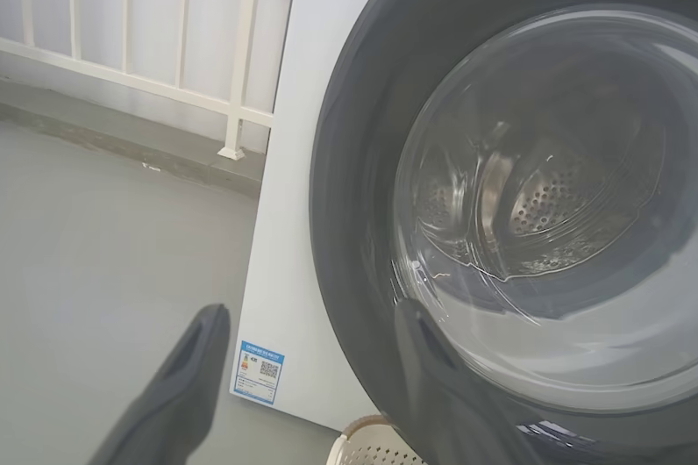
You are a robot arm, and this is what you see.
In camera terms, the target is the basket at (x=373, y=454): what left/right, up/down and forward/back move should the blue label sticker at (x=259, y=362) make to get there? Answer in centimeters. Use signs: + is left and up and forward. Return JSON.
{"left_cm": -14.6, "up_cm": -9.1, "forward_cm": -6.9}
The blue label sticker narrower than 11cm? Return JSON.
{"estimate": true}
